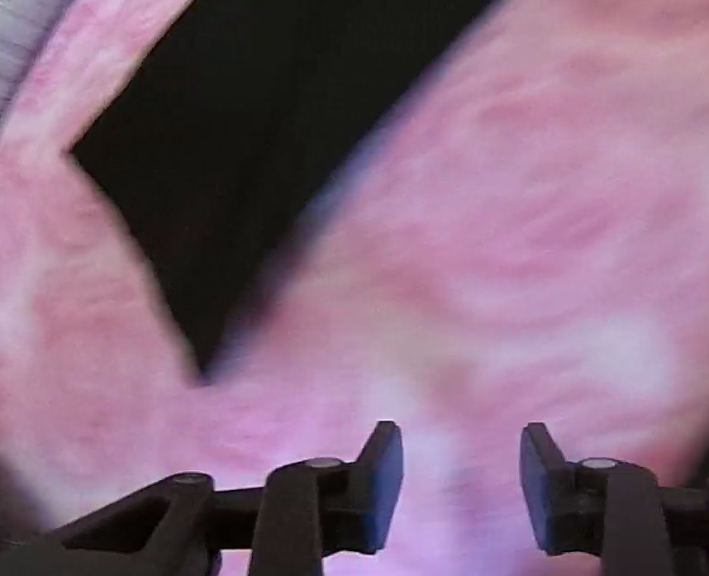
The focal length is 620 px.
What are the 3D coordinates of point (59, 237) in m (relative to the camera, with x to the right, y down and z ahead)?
(-0.185, -0.031, 0.352)

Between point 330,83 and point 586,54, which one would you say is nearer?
point 586,54

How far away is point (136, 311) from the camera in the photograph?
296 millimetres

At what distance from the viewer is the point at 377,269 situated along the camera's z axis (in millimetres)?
229

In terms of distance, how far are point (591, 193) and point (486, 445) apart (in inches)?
3.55

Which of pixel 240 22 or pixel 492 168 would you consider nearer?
pixel 492 168

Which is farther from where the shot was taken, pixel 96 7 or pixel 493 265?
pixel 96 7

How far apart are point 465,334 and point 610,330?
4.9 cm

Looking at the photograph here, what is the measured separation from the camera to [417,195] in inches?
8.98

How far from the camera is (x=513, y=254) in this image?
7.98 inches

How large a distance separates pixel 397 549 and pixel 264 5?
259 millimetres

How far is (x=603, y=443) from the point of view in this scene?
0.562ft

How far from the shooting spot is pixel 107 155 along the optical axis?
1.089 feet

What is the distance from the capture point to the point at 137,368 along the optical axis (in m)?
0.288

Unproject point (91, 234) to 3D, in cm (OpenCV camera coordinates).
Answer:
(-15.3, -3.1, 33.4)

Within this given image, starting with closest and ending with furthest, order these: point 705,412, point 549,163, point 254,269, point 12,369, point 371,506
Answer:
point 371,506
point 705,412
point 549,163
point 254,269
point 12,369

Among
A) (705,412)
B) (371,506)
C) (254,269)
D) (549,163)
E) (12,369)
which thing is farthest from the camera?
(12,369)

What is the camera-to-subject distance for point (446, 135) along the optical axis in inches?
8.96

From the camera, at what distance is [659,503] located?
0.268 feet

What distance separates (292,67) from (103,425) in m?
0.197

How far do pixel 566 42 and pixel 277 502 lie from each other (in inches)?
7.67

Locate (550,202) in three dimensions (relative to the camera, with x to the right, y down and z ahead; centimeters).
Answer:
(6.5, -2.9, 20.0)

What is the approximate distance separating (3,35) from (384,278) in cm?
40.5
